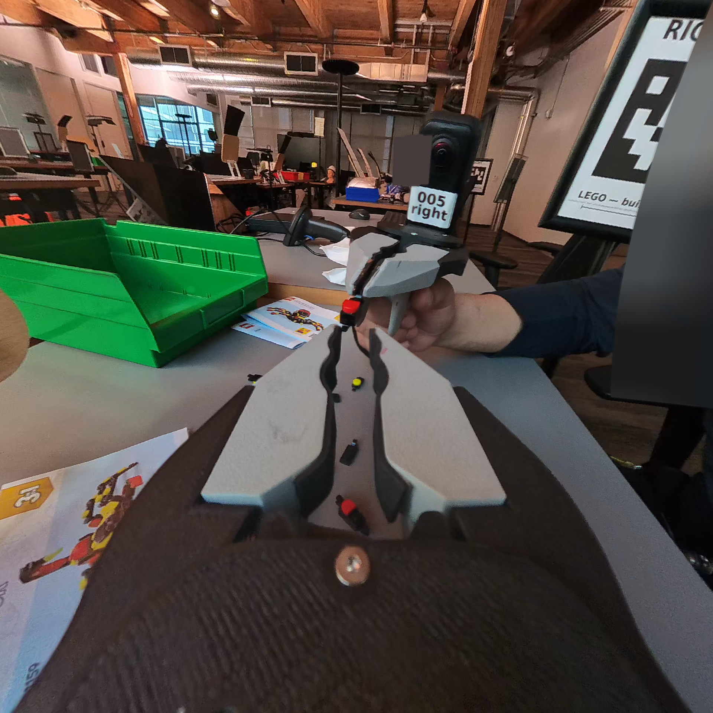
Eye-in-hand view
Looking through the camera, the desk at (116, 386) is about 28.2 centimeters away.
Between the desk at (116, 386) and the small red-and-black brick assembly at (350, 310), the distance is 26.7 centimeters.
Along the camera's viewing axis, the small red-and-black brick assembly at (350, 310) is 14.5 centimeters out.
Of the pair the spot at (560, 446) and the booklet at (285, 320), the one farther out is the booklet at (285, 320).
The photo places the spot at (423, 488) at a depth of 6.6 centimeters.
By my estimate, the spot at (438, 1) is 452.9 centimeters from the camera.
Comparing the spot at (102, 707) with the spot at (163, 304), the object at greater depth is the spot at (163, 304).
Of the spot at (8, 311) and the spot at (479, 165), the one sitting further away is the spot at (479, 165).
